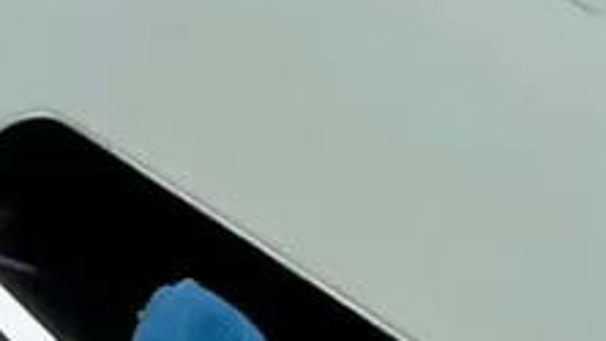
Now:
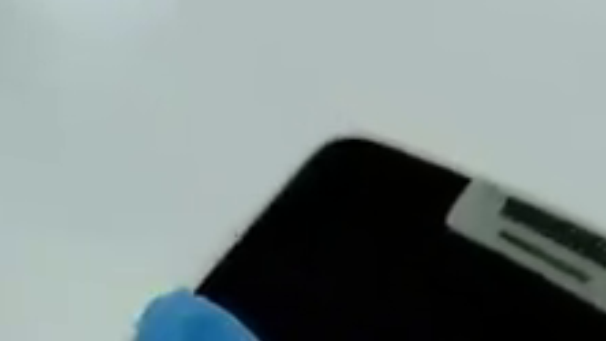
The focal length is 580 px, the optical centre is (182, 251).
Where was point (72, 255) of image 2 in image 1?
out of view
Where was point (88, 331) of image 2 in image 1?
out of view
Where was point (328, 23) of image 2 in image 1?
[105, 7]
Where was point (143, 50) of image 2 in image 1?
out of view
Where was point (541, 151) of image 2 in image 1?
[238, 149]
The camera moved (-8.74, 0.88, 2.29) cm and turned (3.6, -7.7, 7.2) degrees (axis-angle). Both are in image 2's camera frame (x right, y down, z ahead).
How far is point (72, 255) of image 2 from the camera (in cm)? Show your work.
Match in image 1: out of view, so can't triangulate
Depth ≈ 19.9 cm
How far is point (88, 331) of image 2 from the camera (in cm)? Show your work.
Match in image 1: out of view, so can't triangulate
Depth ≈ 17.6 cm
